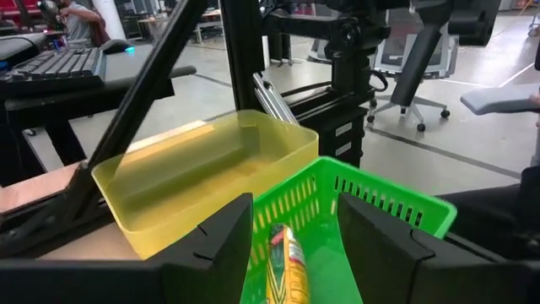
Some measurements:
the green tray at pixel 297,205 vertical misalignment, end effector frame: down: 6.5 cm
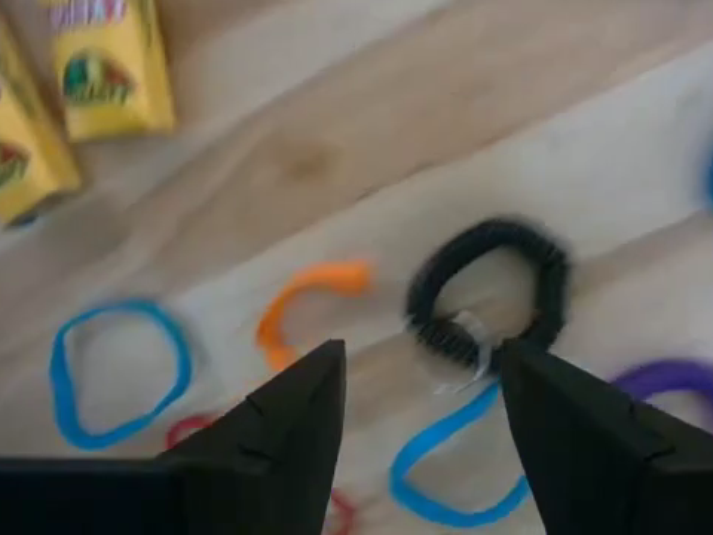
the yellow-and-green crayon box at pixel 113,80 vertical misalignment, end effector frame: up: 6.0 cm
